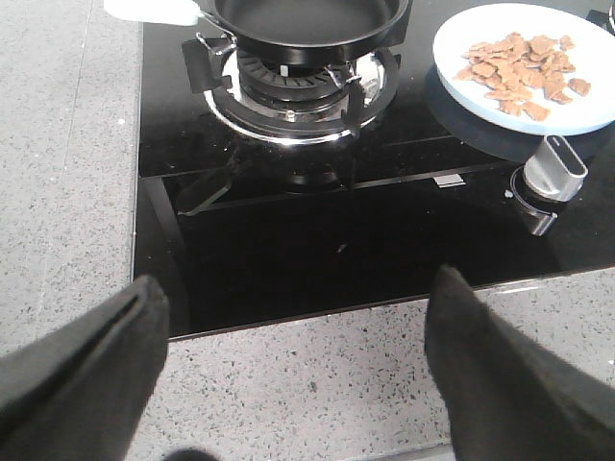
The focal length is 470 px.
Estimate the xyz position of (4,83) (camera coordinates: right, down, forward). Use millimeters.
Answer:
(-293, -122, 458)

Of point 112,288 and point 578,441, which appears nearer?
point 578,441

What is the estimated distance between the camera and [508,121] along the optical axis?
39.4 centimetres

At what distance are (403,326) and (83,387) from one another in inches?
10.06

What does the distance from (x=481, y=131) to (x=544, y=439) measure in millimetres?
374

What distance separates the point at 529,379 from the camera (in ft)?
0.25

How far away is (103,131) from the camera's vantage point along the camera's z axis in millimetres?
417

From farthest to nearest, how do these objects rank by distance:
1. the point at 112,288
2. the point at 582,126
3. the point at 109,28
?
the point at 109,28 > the point at 582,126 > the point at 112,288

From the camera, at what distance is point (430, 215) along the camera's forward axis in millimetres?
355

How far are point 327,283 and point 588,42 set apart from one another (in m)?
0.37

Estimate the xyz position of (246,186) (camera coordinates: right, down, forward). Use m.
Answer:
(-0.049, -0.018, 0.372)

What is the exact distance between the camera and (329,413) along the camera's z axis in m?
0.27

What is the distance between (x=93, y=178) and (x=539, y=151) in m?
0.35

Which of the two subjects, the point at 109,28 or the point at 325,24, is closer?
the point at 325,24

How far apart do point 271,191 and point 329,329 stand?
120mm

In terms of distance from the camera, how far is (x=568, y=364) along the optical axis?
0.08 meters

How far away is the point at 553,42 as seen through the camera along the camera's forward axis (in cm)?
47.4

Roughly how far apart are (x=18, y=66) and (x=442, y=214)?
433 mm

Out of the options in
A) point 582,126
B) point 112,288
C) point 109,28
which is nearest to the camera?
point 112,288

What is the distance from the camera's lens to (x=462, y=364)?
9.4 cm

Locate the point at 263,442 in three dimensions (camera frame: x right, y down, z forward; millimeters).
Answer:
(-25, 129, 263)

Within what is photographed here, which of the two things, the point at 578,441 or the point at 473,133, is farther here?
the point at 473,133

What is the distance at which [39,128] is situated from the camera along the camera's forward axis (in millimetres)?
419
